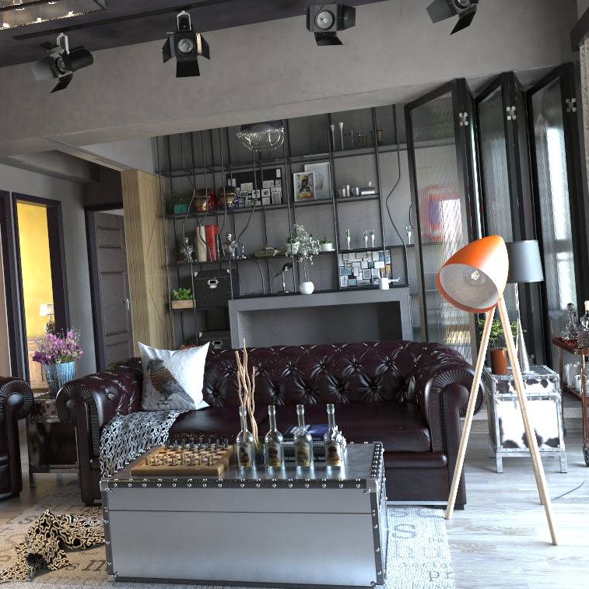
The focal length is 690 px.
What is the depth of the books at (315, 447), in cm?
333.2
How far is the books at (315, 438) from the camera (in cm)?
334.4
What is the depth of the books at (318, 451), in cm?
334.4
